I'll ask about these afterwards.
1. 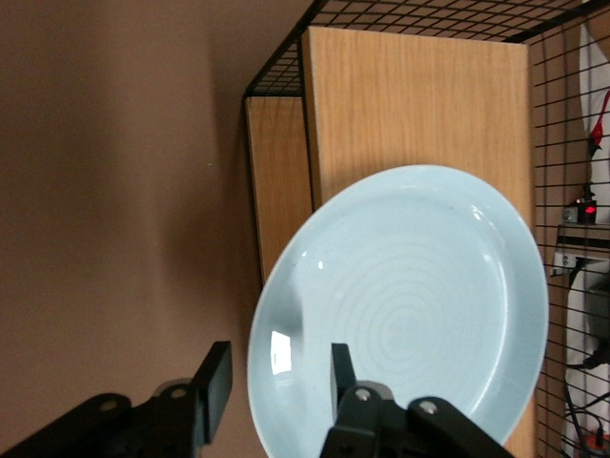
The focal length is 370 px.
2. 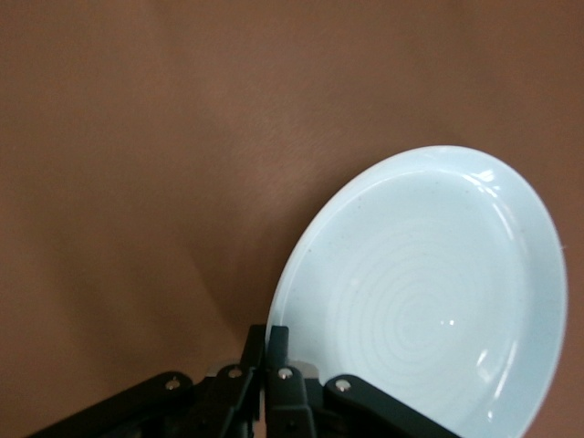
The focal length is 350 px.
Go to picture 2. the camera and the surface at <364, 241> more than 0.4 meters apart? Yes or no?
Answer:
no
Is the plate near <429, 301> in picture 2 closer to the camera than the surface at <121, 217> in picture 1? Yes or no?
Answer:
yes
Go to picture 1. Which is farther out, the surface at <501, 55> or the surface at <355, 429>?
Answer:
the surface at <501, 55>
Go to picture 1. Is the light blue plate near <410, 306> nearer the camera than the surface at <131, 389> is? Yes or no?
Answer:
yes
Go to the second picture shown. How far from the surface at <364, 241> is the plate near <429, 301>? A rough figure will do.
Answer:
0.05 meters
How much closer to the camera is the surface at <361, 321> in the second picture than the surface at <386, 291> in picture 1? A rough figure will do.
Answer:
0.03 meters
